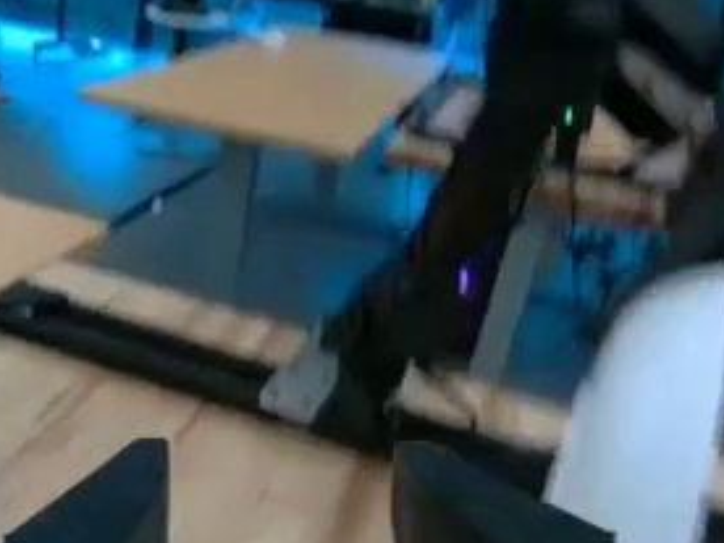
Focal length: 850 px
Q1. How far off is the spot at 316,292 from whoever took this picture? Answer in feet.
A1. 9.7 feet.

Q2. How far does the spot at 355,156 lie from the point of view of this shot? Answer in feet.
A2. 7.0 feet.

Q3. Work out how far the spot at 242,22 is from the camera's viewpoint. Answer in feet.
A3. 13.7 feet.

